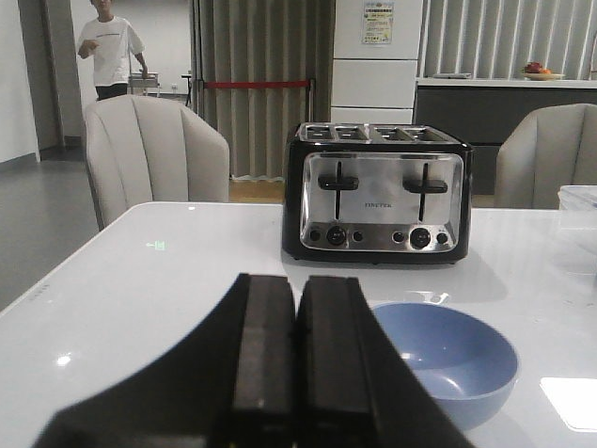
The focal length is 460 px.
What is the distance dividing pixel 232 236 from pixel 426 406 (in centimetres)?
70.2

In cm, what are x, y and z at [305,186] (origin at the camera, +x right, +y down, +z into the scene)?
(0.9, -5.0, 61.8)

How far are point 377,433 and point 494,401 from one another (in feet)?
0.991

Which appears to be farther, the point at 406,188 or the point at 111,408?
the point at 406,188

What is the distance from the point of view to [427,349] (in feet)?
1.430

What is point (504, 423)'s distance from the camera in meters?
0.378

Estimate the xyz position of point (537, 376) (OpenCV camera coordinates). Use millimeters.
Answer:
(220, 140, 436)

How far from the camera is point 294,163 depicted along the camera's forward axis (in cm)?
61.4

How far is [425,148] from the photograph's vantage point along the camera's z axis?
23.94 inches

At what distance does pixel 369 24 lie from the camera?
3.128 meters

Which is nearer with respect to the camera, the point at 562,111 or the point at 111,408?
the point at 111,408

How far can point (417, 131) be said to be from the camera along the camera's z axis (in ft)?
2.470

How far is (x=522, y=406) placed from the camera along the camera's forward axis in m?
0.397

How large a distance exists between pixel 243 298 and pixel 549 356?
1.505 feet

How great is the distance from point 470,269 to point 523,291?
0.253 feet

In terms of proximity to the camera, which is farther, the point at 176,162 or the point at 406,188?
the point at 176,162

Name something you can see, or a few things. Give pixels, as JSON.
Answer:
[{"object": "white shirt", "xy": [109, 49]}]

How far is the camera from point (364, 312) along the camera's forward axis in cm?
9.9
